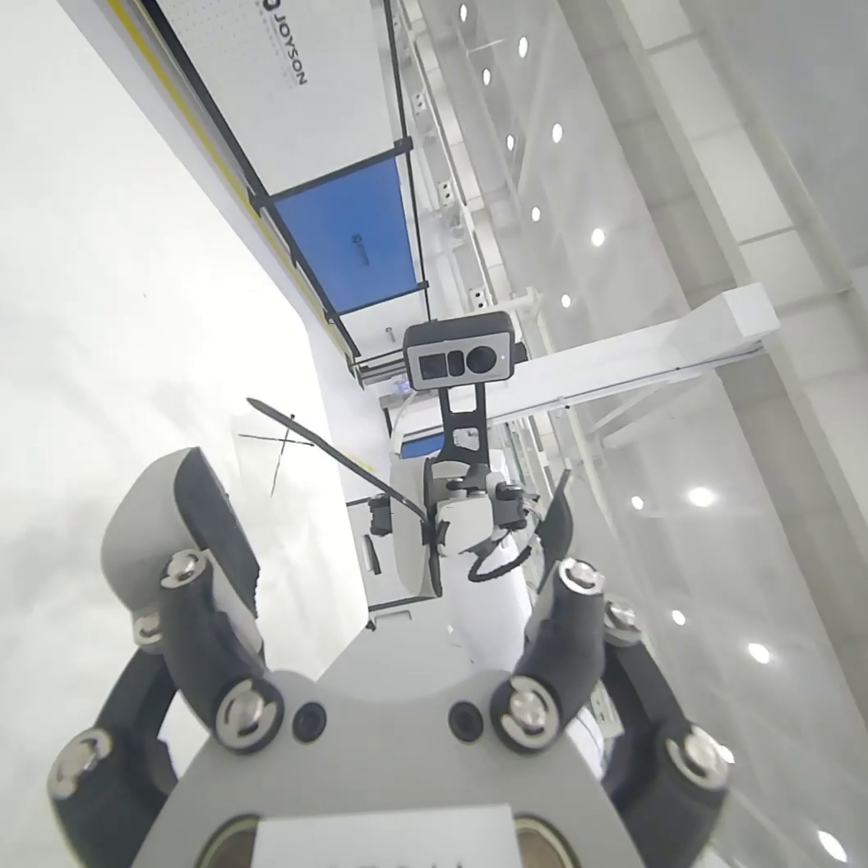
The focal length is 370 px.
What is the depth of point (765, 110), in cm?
246.5
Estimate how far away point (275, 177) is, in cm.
216.3
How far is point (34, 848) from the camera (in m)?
0.137
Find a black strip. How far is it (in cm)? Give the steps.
Position in the image: (403, 145)
Edges: (274, 202), (411, 143)
Apparent span = √((411 − 274)² + (202 − 143)²) = 149 px
Physical span ≈ 88.4 cm
Distance = focal length × physical span ÷ apparent span = 370 × 88.4 ÷ 149 = 219.5 cm
